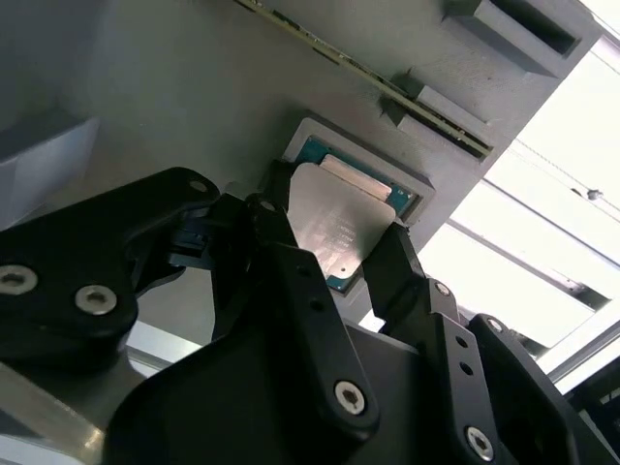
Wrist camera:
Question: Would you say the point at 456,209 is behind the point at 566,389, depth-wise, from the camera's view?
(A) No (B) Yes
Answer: A

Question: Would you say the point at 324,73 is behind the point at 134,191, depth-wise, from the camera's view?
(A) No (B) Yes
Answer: B

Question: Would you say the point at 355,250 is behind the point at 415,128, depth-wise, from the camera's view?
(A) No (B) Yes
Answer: B

